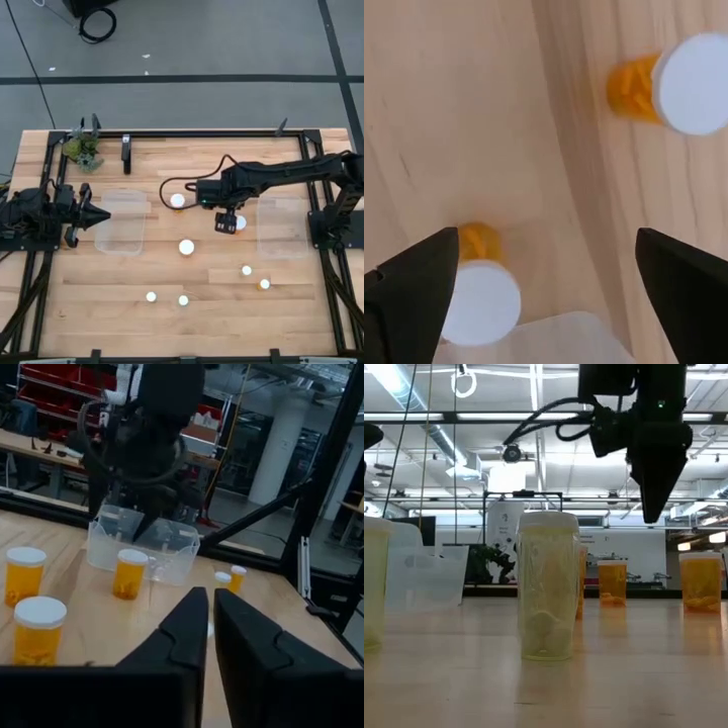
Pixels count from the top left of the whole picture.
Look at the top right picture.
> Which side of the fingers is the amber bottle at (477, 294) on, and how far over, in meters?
0.032 meters to the left, roughly.
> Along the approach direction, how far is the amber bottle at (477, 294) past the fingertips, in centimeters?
The amber bottle at (477, 294) is 3.8 centimeters ahead.
